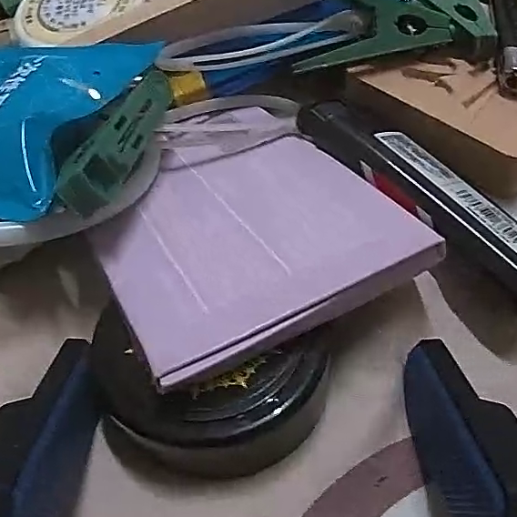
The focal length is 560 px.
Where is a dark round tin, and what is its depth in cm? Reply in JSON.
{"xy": [223, 410], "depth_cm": 9.4}
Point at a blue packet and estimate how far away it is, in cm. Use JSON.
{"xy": [38, 123], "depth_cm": 12.4}
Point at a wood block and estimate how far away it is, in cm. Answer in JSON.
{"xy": [485, 97], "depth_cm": 15.1}
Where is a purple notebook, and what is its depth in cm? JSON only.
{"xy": [258, 235], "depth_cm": 11.9}
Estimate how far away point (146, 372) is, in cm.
10.0
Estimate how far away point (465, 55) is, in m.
0.161
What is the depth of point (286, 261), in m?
0.112
